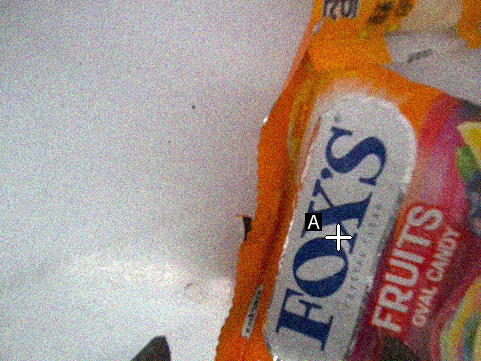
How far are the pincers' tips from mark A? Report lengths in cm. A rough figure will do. 4 centimetres
